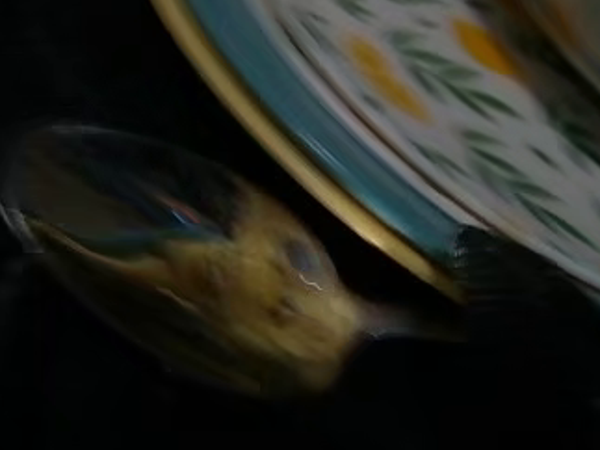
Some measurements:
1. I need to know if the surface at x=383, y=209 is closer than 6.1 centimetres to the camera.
no
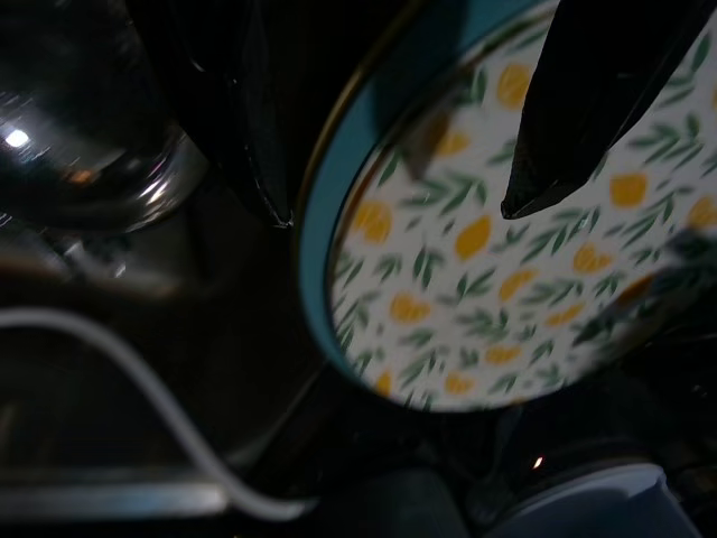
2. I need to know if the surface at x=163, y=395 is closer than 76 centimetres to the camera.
yes
